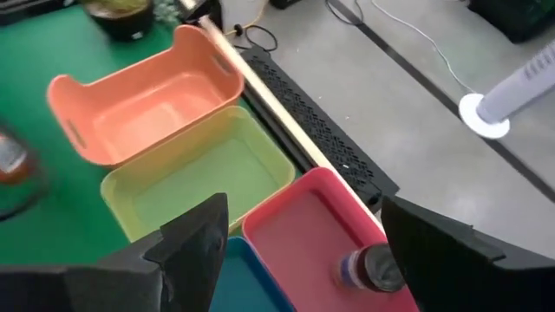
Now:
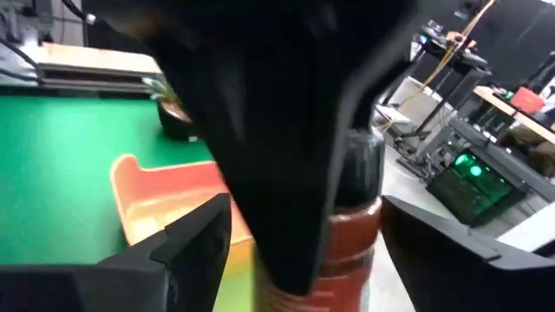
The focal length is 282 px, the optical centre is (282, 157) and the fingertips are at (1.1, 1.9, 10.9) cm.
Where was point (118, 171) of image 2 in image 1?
[53, 95]
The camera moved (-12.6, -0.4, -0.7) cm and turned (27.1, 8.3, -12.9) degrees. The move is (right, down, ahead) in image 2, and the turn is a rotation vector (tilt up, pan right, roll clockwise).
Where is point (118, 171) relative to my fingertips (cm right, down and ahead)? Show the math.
In image 1: (53, 95)
Lens distortion: small
Without the rotation = (53, 95) rotated by (-27.1, -8.3, 12.9) degrees = (-6, 170)
Disparity in x = -6 − 118 = -124 px
Pixels from centre = -6 − 282 = -288 px
Depth = (focal length × move right − pixels from centre × move ahead) ÷ disparity = (282 × (-12.6) − (-288) × (-0.7)) ÷ (-124) = (-3553.2 − 201.6) ÷ (-124) = -3754.8 ÷ (-124) = 30.3 cm
Right of the camera ≈ -17.9 cm
Down from the camera ≈ 1.5 cm
Offset = (right, down, depth) − fingertips = (-17.9, 1.5, 30.3) − (1.1, 1.9, 10.9) = (-19.0, -0.4, 19.4) cm
Between the fingers? no
